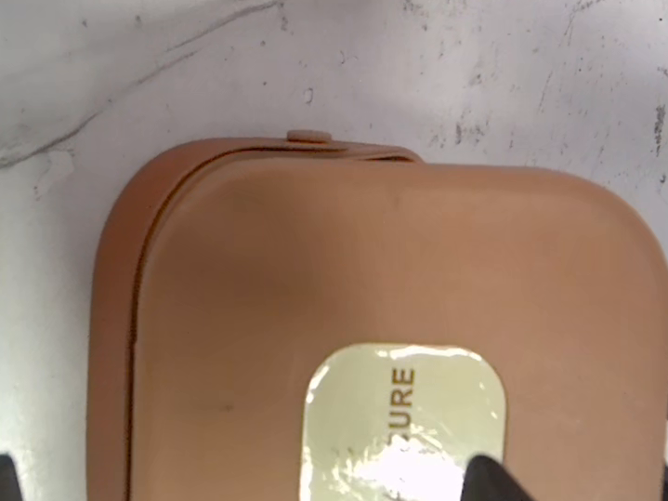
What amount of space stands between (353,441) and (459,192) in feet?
0.16

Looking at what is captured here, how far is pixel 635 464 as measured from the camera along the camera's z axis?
0.478 ft

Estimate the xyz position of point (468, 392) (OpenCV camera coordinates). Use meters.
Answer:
(0.025, 0.025, 0.134)

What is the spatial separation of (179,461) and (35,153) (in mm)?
64

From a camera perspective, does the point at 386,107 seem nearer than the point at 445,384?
No

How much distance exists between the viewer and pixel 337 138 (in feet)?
0.62

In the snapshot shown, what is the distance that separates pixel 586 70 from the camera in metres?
0.31

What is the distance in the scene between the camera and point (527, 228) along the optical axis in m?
0.13

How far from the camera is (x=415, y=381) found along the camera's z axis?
0.13m

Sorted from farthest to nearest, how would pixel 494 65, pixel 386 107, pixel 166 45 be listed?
pixel 494 65 > pixel 386 107 > pixel 166 45

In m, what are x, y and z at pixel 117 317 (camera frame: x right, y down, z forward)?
(-0.045, 0.012, 0.128)

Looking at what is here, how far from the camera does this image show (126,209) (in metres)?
0.13

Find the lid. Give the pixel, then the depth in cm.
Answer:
(386, 282), 12.5 cm

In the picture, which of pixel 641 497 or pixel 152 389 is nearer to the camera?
pixel 152 389

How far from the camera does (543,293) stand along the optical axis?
0.13 meters

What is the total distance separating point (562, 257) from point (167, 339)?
78mm

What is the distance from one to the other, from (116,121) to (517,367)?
0.10 meters

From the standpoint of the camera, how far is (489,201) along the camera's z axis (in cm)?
12.6
